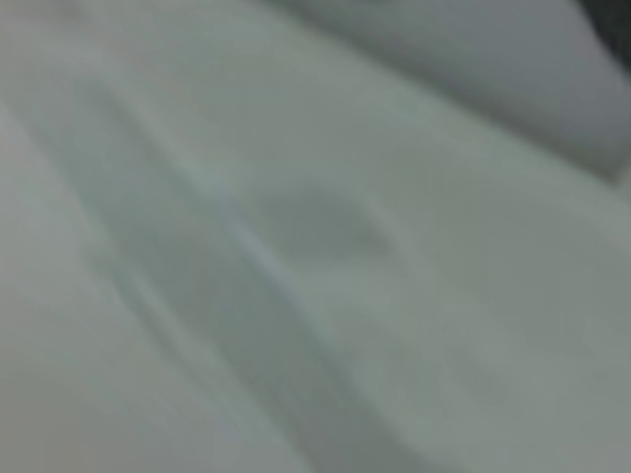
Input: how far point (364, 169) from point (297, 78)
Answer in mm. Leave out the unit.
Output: 63
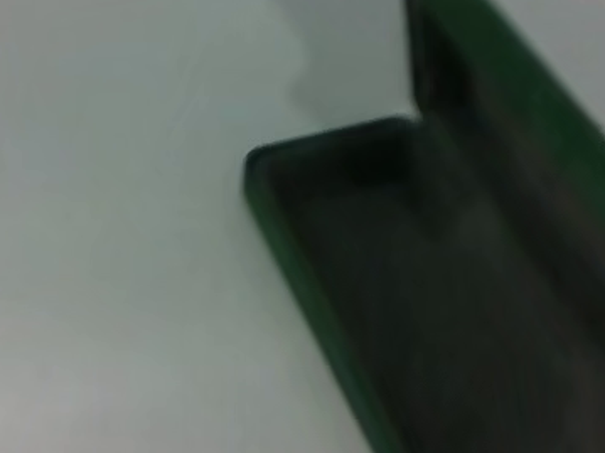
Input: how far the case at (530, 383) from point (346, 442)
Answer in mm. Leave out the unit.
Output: 55
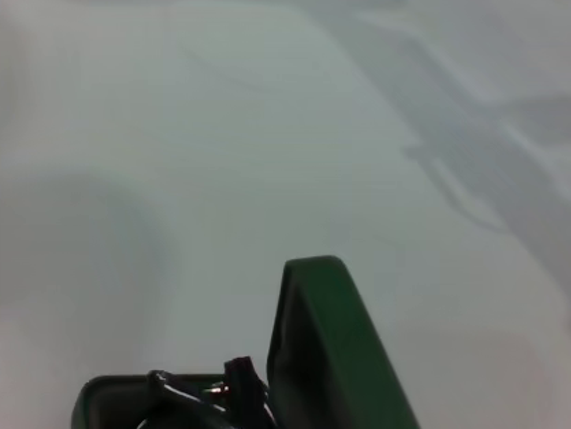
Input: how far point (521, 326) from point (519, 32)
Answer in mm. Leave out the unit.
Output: 272
